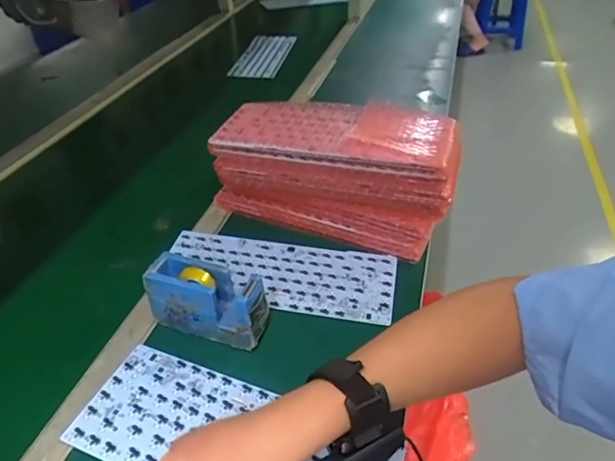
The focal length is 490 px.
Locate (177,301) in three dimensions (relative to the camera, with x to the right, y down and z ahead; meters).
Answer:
(-0.143, 0.079, 0.539)

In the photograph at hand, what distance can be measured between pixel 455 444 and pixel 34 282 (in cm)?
95.2

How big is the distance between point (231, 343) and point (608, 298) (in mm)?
373

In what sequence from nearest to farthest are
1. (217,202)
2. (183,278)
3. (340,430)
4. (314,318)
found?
1. (340,430)
2. (183,278)
3. (314,318)
4. (217,202)

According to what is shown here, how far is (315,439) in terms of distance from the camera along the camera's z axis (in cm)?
34.8

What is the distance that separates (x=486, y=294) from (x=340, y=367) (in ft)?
0.499

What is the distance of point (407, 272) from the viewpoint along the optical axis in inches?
26.04

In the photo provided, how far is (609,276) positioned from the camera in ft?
1.132

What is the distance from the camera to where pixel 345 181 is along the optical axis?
0.629m

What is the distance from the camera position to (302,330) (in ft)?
1.989

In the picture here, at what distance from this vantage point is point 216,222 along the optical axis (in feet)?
2.453

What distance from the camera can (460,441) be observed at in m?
1.130

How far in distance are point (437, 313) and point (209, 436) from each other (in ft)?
0.688

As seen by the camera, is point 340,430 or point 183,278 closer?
point 340,430

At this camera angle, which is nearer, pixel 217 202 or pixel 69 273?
pixel 217 202

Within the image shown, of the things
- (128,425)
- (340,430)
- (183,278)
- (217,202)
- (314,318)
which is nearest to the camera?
(340,430)

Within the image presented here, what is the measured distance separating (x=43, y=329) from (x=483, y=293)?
76.8 centimetres

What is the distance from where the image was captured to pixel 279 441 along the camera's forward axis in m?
0.341

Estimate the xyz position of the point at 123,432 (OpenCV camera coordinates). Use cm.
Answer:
(-17.9, 19.6, 47.4)

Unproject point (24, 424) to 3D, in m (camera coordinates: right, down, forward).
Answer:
(-0.494, 0.339, 0.853)

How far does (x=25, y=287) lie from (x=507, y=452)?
861 millimetres

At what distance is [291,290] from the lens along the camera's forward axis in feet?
2.032

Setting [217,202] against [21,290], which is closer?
[217,202]
